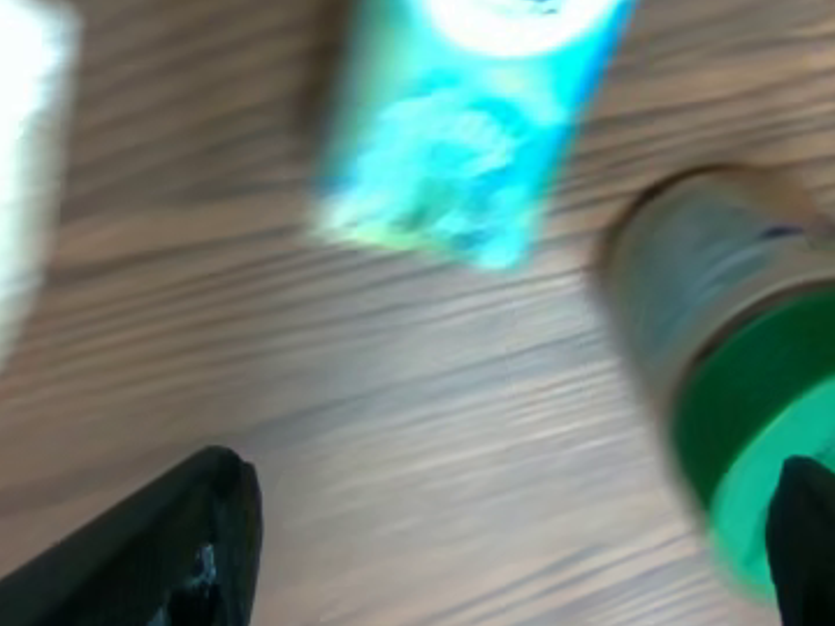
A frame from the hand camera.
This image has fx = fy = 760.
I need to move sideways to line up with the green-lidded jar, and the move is 5.3 cm to the right.
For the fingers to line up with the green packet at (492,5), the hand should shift 0.2 cm to the left.
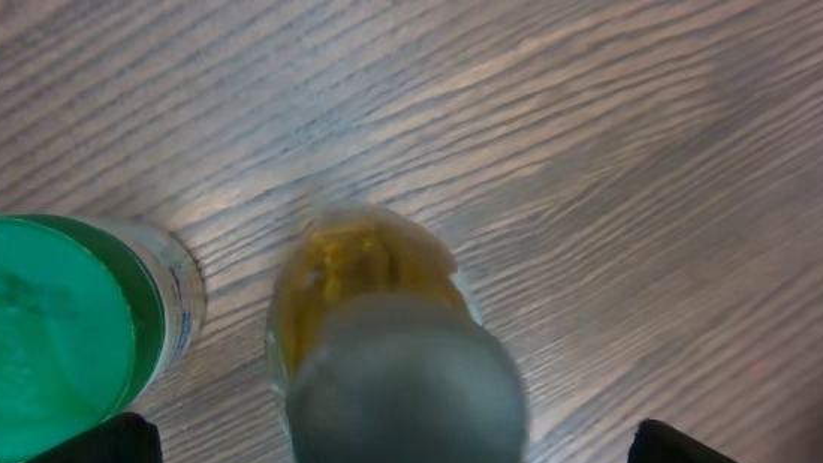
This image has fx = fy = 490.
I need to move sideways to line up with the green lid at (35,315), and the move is 9.1 cm to the left.
